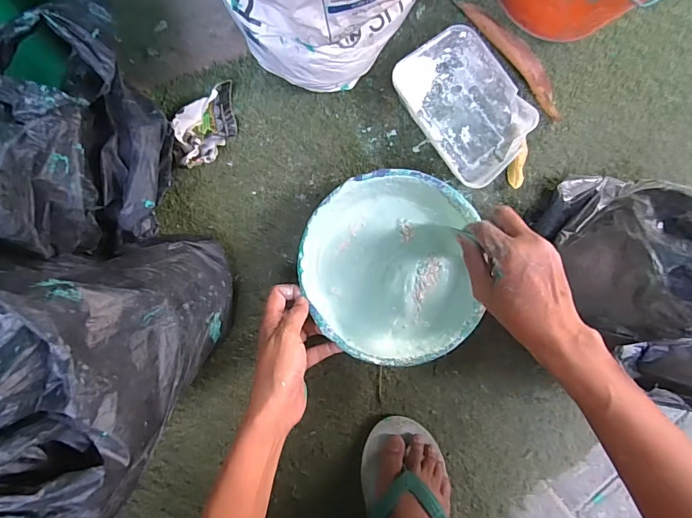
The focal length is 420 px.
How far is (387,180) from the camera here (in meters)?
0.45

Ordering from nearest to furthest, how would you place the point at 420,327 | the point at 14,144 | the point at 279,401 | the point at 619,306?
the point at 14,144 → the point at 279,401 → the point at 619,306 → the point at 420,327

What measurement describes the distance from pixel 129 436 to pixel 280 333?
5.44 inches

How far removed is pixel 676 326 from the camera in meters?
0.32

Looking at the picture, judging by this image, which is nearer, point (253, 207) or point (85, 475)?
point (85, 475)

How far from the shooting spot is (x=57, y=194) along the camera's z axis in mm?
314

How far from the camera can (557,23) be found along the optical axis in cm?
49.7

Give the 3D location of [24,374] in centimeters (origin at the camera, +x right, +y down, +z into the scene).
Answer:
(-19.1, 6.9, 25.0)

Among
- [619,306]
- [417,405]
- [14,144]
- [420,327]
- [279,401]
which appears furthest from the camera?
[417,405]

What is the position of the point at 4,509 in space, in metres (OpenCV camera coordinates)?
(-0.191, 0.140, 0.235)

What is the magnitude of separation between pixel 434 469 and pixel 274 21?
1.632 ft

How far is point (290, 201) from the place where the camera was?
0.49 metres

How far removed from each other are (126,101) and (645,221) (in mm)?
489

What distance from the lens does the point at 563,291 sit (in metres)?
0.34

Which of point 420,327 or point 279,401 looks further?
point 420,327

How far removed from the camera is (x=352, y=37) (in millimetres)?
435

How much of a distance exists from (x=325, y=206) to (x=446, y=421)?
0.985ft

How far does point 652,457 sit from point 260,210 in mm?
419

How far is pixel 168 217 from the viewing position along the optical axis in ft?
1.57

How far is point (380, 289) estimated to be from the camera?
46.5cm

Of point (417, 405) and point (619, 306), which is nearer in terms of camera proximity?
point (619, 306)

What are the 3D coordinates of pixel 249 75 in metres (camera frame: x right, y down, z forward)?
(-0.113, -0.214, 0.491)

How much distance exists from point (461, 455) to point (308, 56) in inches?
19.14
